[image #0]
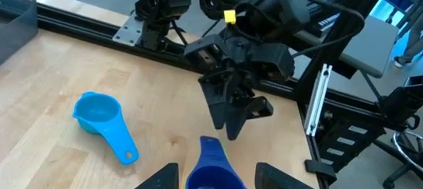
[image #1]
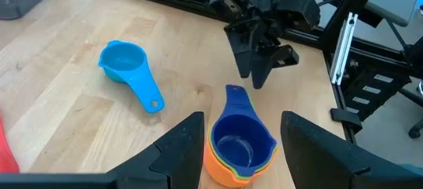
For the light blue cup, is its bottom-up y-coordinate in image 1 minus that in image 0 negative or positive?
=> positive
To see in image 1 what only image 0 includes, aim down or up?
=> up
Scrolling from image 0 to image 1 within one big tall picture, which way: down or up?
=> down
